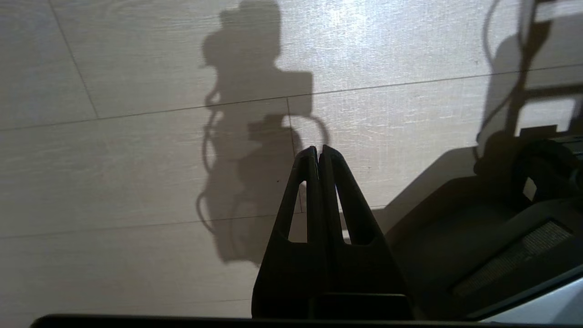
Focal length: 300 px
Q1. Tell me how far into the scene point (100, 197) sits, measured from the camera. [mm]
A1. 490 millimetres.

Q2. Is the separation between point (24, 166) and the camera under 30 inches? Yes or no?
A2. Yes.

